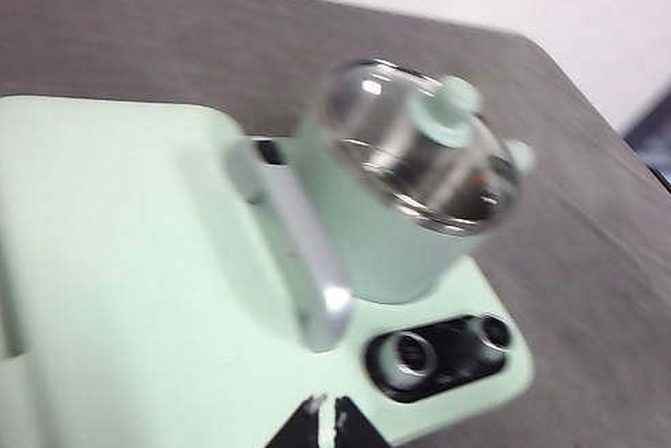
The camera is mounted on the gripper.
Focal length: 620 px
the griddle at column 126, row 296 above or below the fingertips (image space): above
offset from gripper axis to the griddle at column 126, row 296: left: 4.0 inches, then down: 2.0 inches
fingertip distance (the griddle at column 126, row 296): 8.6 inches
